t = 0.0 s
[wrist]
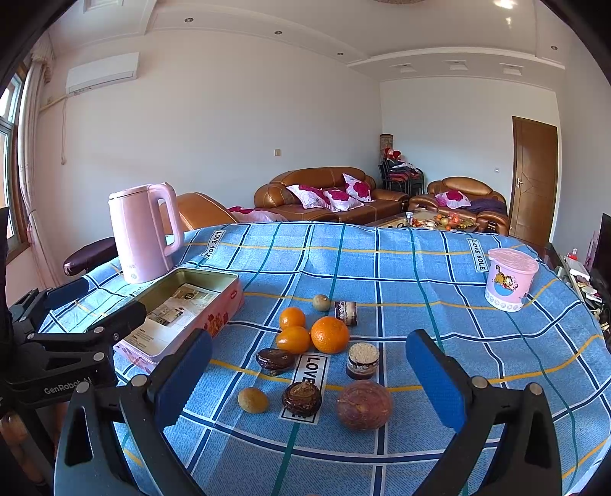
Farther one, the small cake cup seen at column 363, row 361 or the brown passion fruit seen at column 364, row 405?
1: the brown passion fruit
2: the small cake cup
2: the small cake cup
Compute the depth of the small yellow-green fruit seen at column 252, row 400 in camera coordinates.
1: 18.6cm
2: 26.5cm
1: 18.6cm
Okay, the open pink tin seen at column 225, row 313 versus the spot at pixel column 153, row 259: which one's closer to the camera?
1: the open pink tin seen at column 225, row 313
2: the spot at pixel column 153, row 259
1: the open pink tin seen at column 225, row 313
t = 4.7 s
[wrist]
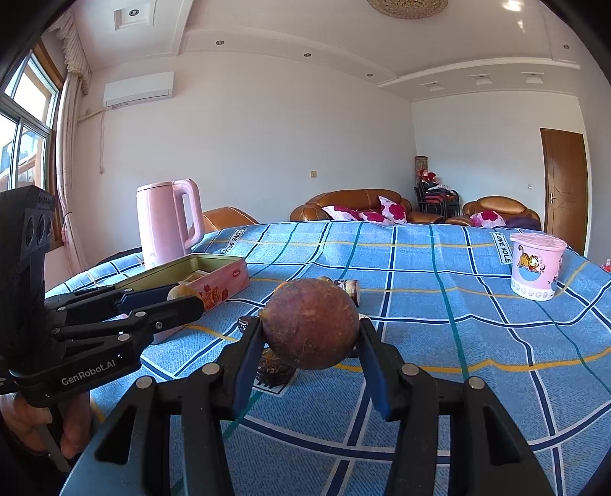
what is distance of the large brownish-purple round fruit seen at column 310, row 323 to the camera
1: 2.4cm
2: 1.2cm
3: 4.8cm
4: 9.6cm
4: 9.6cm
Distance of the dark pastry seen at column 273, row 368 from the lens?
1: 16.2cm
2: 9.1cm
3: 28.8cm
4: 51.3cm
1: 16.2cm
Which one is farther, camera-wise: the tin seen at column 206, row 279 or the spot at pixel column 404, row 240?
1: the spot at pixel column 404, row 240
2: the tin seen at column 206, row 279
1: the spot at pixel column 404, row 240
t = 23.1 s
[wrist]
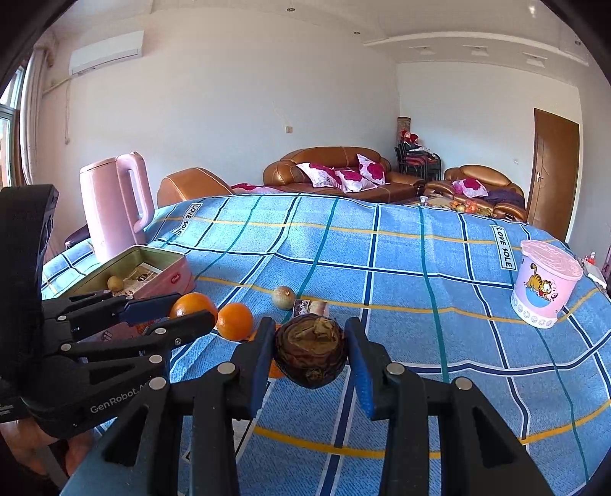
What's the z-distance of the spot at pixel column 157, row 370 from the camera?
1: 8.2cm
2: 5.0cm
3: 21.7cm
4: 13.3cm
1: 8.2cm
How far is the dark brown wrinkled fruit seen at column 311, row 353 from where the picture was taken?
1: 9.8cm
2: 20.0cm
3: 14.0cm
1: 9.8cm
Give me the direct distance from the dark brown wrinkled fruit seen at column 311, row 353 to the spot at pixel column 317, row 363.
0.5cm.
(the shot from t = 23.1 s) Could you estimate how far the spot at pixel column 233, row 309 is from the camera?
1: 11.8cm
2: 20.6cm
2: 20.6cm
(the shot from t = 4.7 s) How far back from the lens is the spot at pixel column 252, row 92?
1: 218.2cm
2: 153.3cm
1: 218.2cm
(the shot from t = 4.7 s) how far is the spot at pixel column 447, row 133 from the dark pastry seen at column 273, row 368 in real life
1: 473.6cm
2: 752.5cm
1: 473.6cm
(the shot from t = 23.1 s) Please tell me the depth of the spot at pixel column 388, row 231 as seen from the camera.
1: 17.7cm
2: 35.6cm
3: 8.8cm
2: 35.6cm
